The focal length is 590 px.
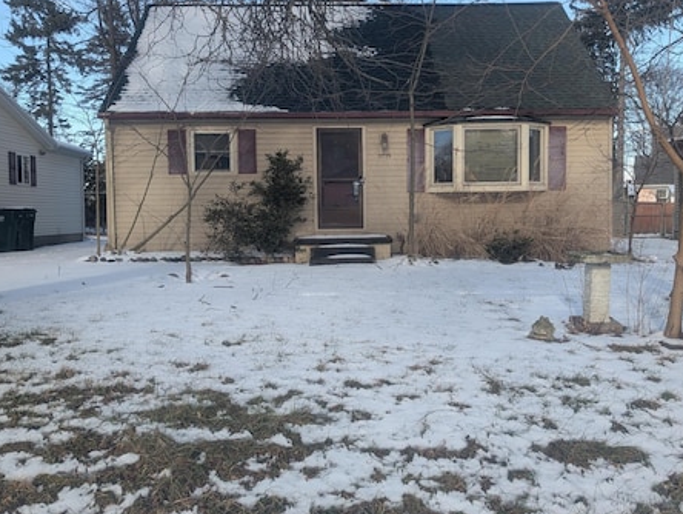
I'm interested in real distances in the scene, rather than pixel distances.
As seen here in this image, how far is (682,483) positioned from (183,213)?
11.4 metres

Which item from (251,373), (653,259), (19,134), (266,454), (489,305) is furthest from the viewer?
(19,134)

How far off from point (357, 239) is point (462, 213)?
246cm

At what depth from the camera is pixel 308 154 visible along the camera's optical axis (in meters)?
12.7

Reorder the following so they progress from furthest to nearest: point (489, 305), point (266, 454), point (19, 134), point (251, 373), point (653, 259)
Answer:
point (19, 134) → point (653, 259) → point (489, 305) → point (251, 373) → point (266, 454)

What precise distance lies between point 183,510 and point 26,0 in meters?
10.8

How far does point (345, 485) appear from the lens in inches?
113

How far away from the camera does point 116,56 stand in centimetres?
2103

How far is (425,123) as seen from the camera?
12375 millimetres

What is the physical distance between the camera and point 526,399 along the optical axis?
12.5 ft

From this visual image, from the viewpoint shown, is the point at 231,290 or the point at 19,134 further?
the point at 19,134

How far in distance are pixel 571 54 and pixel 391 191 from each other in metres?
5.34

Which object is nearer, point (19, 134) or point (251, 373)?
point (251, 373)

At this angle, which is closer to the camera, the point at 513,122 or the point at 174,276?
the point at 174,276

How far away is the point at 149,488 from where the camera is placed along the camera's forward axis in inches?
112

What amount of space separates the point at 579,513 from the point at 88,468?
7.73 ft

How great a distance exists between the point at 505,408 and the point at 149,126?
432 inches

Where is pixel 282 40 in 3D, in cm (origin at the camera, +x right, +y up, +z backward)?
(-70, 258, -704)

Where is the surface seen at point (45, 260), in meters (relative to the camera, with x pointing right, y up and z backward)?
(-6.03, -0.07, -12.31)

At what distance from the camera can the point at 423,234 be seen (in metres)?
11.7

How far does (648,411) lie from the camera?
3.62 meters

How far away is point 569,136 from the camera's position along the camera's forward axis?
1260 centimetres

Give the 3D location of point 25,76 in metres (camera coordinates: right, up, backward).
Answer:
(-17.70, 10.16, -33.65)
